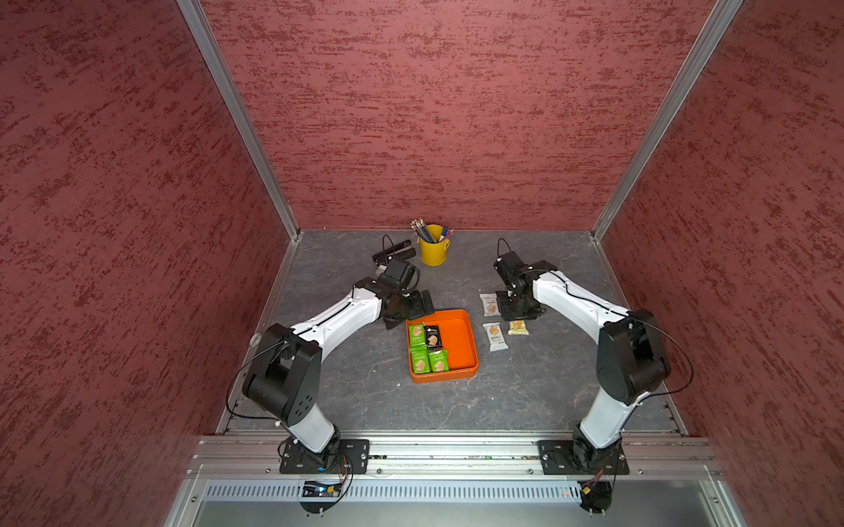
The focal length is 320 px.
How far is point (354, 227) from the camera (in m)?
1.267
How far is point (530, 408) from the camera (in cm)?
83.3
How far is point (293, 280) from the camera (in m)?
1.096
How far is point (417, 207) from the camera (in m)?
1.182
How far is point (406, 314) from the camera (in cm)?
78.7
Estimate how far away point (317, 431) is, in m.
0.604
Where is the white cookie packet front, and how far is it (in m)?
(493, 334), 0.948 m
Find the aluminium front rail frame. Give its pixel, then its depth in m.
(671, 481), 0.774 m
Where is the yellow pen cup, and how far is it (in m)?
(433, 254), 1.106 m
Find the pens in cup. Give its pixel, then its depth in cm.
(420, 228), 101.8 cm
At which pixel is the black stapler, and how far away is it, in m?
(403, 250), 1.146 m
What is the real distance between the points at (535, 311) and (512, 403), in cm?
25.4
